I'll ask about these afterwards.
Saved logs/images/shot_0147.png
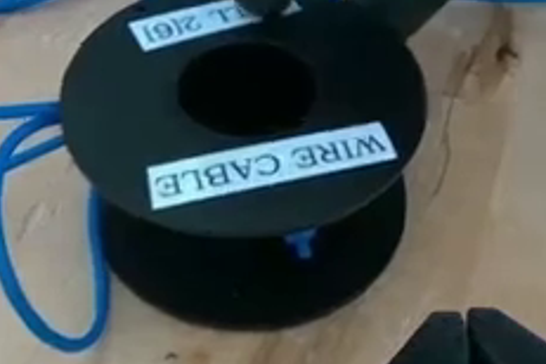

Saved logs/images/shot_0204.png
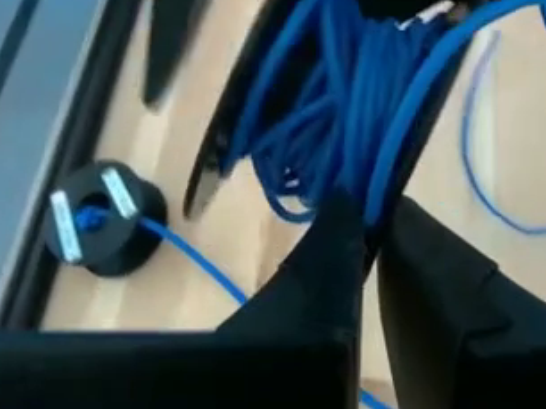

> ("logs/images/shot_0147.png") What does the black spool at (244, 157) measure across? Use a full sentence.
The width across the black spool at (244, 157) works out to 59 mm.
